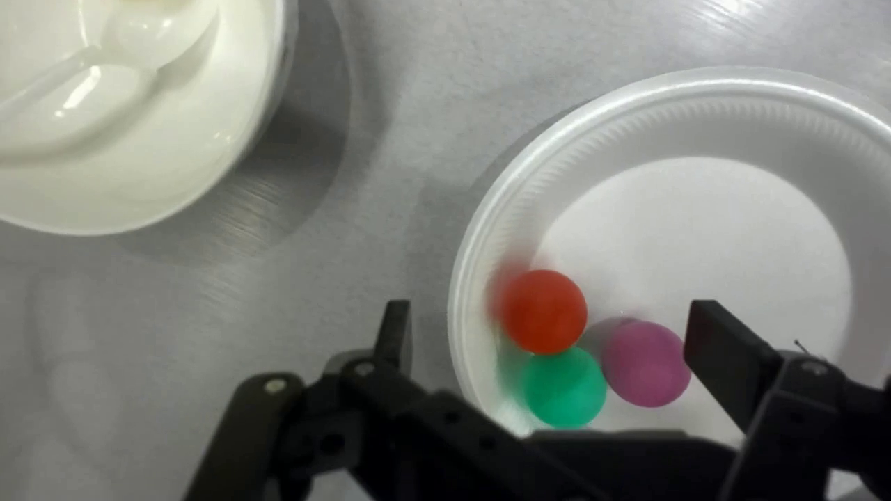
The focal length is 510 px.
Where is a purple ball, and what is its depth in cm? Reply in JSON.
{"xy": [647, 363], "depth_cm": 22.6}
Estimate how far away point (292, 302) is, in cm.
28.0
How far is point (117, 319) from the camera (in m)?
0.295
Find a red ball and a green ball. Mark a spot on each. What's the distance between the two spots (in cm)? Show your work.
Red ball: at (545, 312), depth ~ 22.5 cm
Green ball: at (564, 387), depth ~ 22.8 cm
Offset in the image plane ~ 3.5 cm
Depth offset = 22.8 - 22.5 = 0.3 cm
Total distance = sqrt(offset in the image plane**2 + depth offset**2) = sqrt(3.5**2 + 0.3**2) = 3.5 cm
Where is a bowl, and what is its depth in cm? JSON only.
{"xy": [174, 166], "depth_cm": 23.2}
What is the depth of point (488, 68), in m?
0.236
